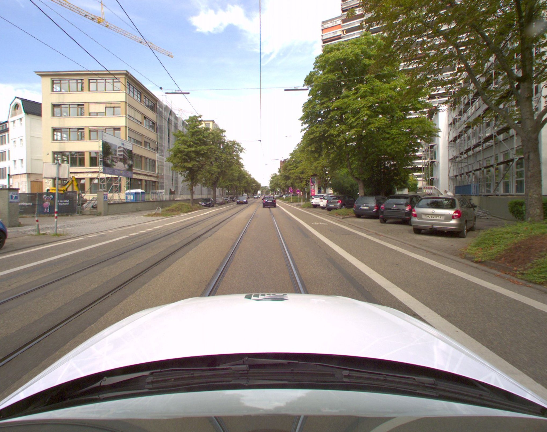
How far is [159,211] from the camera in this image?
25497mm

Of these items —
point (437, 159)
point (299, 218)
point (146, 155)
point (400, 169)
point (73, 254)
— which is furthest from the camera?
point (146, 155)

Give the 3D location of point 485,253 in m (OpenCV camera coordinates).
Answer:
(4.63, 0.80, 5.96)

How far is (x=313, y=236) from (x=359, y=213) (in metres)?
7.81

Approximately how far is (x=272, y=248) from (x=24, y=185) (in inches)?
2400

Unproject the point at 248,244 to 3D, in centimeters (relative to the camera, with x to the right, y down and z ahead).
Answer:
(-78, 84, 800)

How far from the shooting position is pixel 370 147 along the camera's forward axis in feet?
79.5

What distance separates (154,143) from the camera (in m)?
50.3

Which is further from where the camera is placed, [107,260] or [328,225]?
[328,225]

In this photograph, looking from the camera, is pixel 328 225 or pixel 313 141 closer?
pixel 328 225

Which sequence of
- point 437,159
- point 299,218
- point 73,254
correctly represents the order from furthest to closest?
point 437,159
point 299,218
point 73,254

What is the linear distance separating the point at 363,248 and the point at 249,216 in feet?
39.2

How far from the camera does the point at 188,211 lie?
26.9 metres

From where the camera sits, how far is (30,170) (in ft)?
151

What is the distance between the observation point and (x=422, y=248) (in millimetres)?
7617

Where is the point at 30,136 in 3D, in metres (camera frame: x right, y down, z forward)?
(-45.59, -14.66, 45.68)

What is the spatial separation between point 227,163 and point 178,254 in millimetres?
37728

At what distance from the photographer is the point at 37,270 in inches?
212

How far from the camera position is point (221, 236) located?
9.53 meters

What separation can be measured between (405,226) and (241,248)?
899cm

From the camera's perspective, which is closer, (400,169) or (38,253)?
(38,253)

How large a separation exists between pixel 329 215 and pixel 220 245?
40.7 ft

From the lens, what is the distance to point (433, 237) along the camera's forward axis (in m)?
9.33
